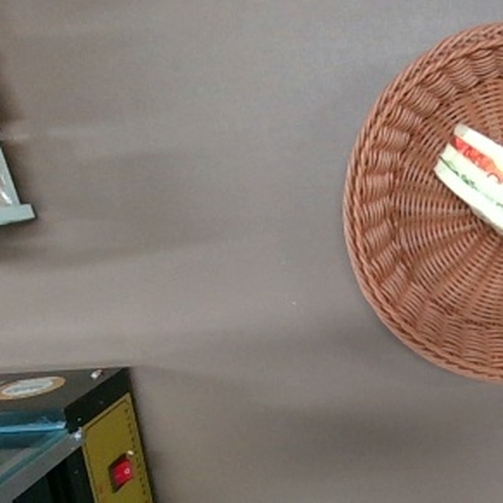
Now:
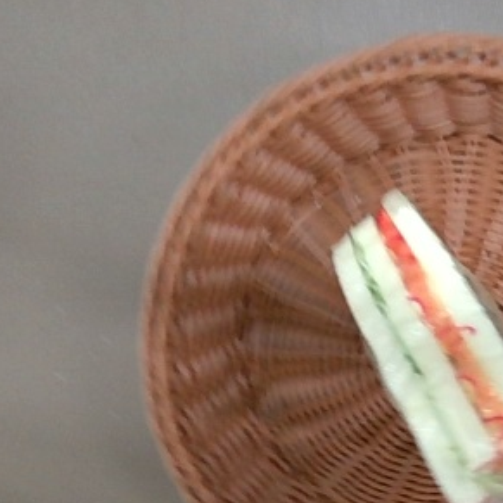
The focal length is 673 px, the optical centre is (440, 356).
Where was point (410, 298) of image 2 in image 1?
[488, 174]
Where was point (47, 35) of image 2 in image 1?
[236, 108]
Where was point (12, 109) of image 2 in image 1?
[228, 156]
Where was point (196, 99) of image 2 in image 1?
[327, 114]
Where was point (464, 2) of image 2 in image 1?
[459, 6]
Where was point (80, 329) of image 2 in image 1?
[299, 270]
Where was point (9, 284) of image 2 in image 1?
[252, 258]
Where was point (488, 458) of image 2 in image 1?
out of view
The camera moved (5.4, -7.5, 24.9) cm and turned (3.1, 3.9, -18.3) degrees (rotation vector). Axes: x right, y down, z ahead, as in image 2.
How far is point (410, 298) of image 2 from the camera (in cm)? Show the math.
Match in image 1: (488, 174)
Lens distortion: small
Corrected for the turn = (488, 174) rotated by (-3.1, -3.9, 18.3) degrees = (491, 229)
Disparity in x = 491 - 410 = 81 px
Pixels from centre = 491 - 440 = 51 px
Depth = (focal length × move right - pixels from centre × move ahead) / disparity = (673 × 5.4 - 51 × 24.9) / 81 = (3634.2 - 1269.9) / 81 = 2364.3 / 81 = 29.2 cm
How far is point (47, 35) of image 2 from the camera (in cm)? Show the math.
Match in image 1: (236, 108)
Lens distortion: small
Corrected for the turn = (236, 108) rotated by (-3.1, -3.9, 18.3) degrees = (274, 86)
Disparity in x = 274 - 47 = 227 px
Pixels from centre = 274 - 440 = -166 px
Depth = (focal length × move right - pixels from centre × move ahead) / disparity = (673 × 5.4 - (-166) × 24.9) / 227 = (3634.2 - (-4133.4)) / 227 = 7767.6 / 227 = 34.2 cm
